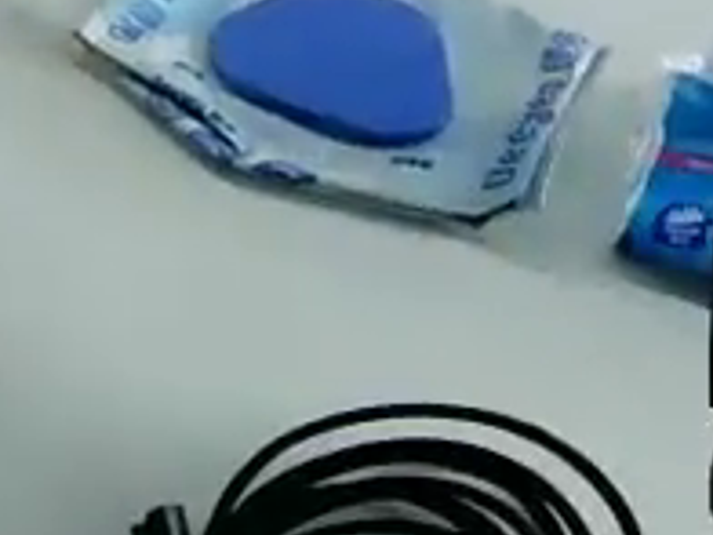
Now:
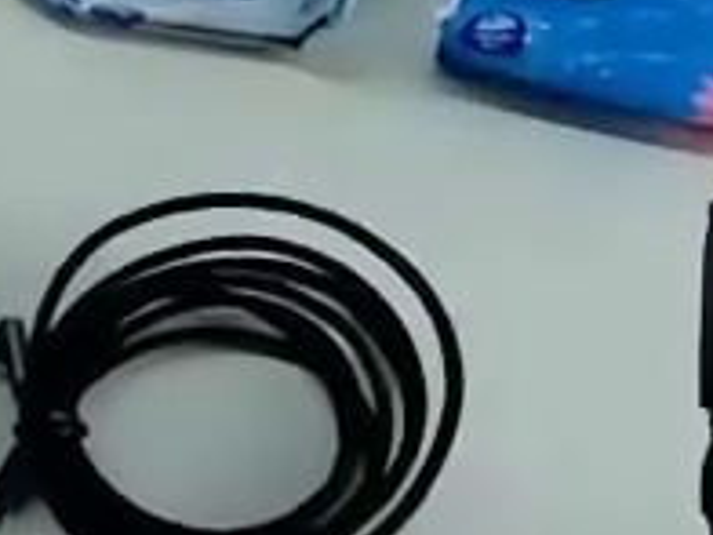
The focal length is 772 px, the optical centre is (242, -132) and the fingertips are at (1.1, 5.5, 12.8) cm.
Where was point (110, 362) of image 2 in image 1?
out of view
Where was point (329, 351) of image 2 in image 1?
out of view
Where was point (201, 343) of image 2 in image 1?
[371, 534]
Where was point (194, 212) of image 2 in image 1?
[390, 420]
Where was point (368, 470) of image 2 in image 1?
out of view
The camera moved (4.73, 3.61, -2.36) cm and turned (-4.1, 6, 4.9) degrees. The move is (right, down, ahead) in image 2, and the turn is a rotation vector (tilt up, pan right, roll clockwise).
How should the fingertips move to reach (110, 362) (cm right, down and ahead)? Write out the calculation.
Same point in image 1: out of view, so can't triangulate
Depth ≈ 18.9 cm
Right of the camera ≈ -3.8 cm
Down from the camera ≈ 14.4 cm
From the fingertips = (right, down, depth) − fingertips = (-3.8, 14.4, 18.9) − (1.1, 5.5, 12.8) = (-4.9, 8.9, 6.1) cm
Would closing now pinch that exact spot? no
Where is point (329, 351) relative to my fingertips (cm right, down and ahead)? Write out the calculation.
Same point in image 1: out of view, so can't triangulate
Depth ≈ 18.8 cm
Right of the camera ≈ 2.5 cm
Down from the camera ≈ 13.8 cm
From the fingertips = (right, down, depth) − fingertips = (2.5, 13.8, 18.8) − (1.1, 5.5, 12.8) = (1.4, 8.3, 6.0) cm
Would closing now pinch that exact spot? no
